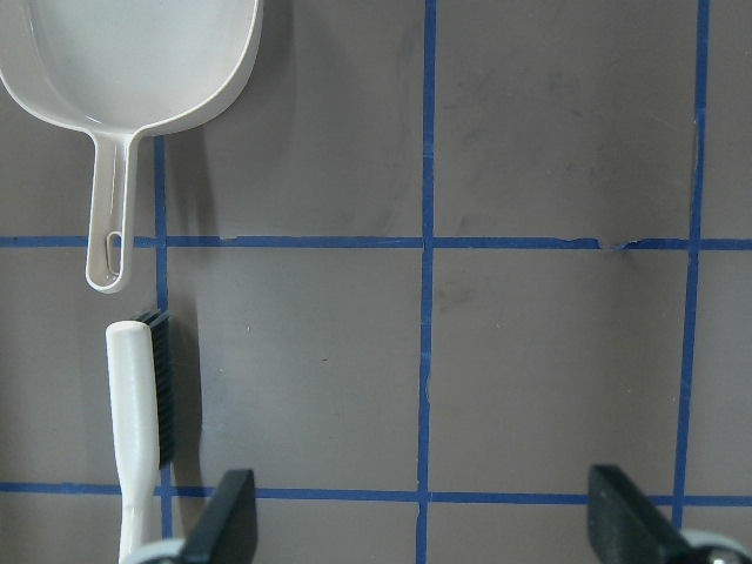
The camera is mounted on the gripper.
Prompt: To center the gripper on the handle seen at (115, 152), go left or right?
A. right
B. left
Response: B

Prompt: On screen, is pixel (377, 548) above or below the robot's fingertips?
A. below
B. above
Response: A

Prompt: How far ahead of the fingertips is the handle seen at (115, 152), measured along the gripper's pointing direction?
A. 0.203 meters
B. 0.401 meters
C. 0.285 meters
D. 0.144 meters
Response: C

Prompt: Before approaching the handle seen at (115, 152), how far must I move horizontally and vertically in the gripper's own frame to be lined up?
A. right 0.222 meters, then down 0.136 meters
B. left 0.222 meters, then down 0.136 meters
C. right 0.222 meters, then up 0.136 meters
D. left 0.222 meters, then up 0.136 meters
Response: D

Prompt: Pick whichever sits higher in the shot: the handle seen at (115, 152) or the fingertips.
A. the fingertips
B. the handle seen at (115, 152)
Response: B

